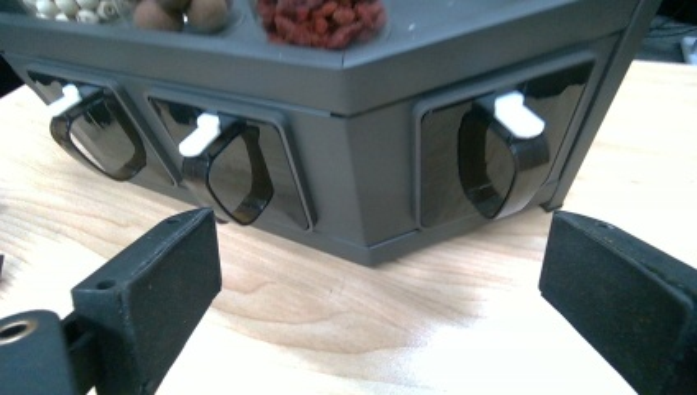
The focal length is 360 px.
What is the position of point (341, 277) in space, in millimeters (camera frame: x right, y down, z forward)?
(-4, 50, 225)

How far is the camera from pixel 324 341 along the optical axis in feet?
0.656

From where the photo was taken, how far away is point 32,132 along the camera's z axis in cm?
38.7

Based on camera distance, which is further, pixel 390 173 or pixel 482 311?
pixel 482 311

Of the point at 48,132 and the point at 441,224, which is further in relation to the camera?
the point at 48,132

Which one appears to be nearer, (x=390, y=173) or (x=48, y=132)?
(x=390, y=173)

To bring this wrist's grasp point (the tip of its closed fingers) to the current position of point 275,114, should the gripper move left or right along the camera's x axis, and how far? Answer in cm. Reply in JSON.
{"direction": "left", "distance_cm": 3.9}

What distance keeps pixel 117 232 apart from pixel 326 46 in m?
0.228

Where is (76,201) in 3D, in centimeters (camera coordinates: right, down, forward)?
(-23.3, 0.4, 30.4)

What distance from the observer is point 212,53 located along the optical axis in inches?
5.58

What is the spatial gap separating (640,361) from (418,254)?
16.3cm

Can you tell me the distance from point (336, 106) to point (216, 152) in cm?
6.6

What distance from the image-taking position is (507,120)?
0.146m

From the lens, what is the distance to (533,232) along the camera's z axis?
22.9cm

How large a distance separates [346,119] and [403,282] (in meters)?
0.121

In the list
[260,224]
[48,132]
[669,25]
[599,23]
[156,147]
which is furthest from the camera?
[669,25]

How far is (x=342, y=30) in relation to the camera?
0.495 ft

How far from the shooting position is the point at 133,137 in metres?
0.226

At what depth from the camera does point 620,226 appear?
0.224 meters

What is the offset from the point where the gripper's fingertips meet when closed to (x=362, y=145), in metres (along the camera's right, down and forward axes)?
(-0.003, -0.028, 0.035)

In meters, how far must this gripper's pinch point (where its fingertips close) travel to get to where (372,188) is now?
0.058

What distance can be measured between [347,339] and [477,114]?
0.136 metres

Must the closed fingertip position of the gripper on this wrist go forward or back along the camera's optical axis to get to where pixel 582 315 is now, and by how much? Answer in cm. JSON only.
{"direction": "back", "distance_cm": 3.2}

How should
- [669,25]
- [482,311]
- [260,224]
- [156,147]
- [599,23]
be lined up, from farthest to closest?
[669,25] → [260,224] → [156,147] → [482,311] → [599,23]

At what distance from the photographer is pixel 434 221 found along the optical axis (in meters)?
0.197

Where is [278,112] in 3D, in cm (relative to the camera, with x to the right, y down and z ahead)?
(-2.9, -3.5, 14.9)

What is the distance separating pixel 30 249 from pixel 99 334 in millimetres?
296
